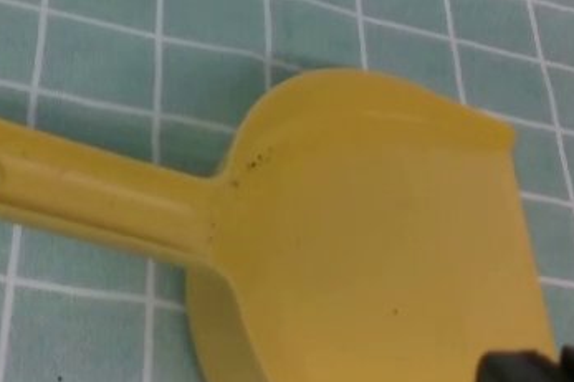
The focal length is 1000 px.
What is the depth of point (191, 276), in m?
0.359
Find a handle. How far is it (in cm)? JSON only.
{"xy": [50, 182], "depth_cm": 30.9}
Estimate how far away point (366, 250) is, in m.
0.413
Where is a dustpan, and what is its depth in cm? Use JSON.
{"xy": [353, 247], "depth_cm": 41.1}
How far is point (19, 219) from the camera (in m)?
0.302
